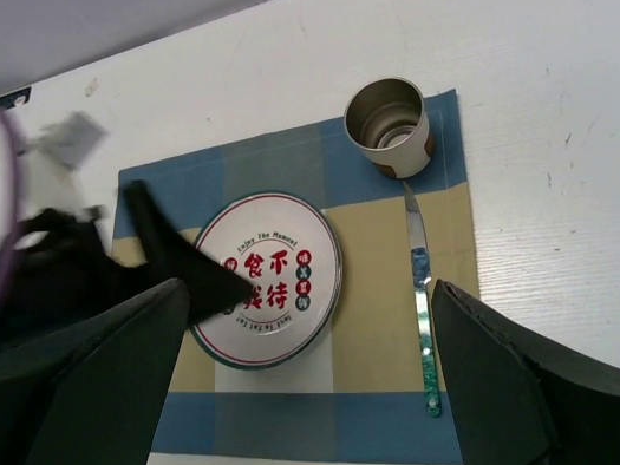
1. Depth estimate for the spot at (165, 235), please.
Around 30.6 centimetres.
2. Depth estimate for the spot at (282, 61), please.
Around 61.1 centimetres.
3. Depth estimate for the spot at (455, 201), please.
Around 46.1 centimetres.
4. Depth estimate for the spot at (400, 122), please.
Around 49.8 centimetres.
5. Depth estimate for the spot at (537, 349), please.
Around 8.7 centimetres.
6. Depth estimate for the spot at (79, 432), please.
Around 8.7 centimetres.
